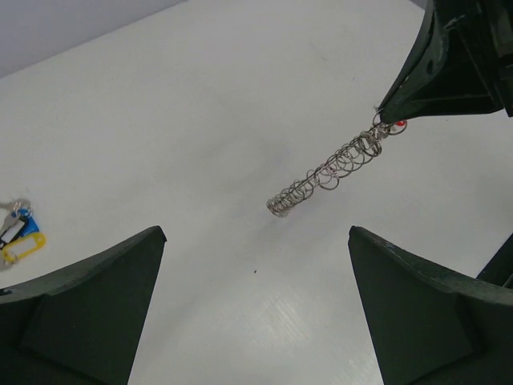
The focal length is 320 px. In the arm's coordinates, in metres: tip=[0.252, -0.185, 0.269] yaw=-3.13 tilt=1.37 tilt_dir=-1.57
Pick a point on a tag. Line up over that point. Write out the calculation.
Tag: at (22, 248)
Spot straight below the gripper: (244, 311)
Offset right in the picture ≈ -0.277 m
Offset up in the picture ≈ 0.070 m
Picture right, in the arm's axes = (cos(yaw), sin(yaw)) = (cos(-3.13), sin(-3.13)) = (-1.000, -0.012)
Picture up, in the arm's axes = (-sin(yaw), cos(yaw)) = (0.012, -1.000)
Move = offset right × picture right + offset up × picture up = -0.277 × (-1.000, -0.012) + 0.070 × (0.012, -1.000) = (0.278, -0.067) m
Target = tip + move = (0.252, -0.185) + (0.278, -0.067) = (0.530, -0.252) m
Distance to move = √(0.278² + (-0.067)²) = 0.286 m
Lined up to begin with (within 0.02 m)? 0.286 ≥ 0.02, so no
